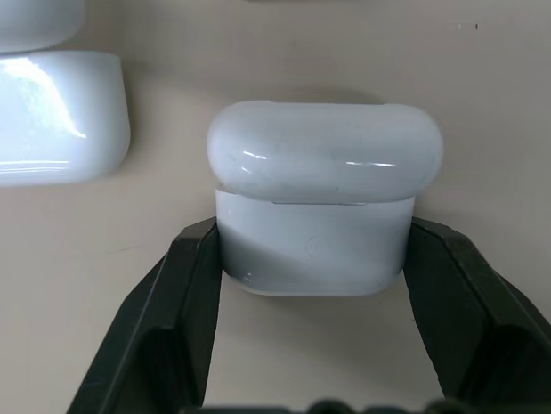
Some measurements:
Q: What's the z-distance of the spot at column 434, row 20 from the camera? Measure in centimeters.
A: 8.5 cm
Q: Tell me the distance between the camera and the small glossy white rounded case at column 317, row 196. Measure in centimeters.
A: 7.6 cm
Q: Checking: how far is the spot at column 297, row 322 from my camera right now? Measure in centimeters.
A: 9.4 cm
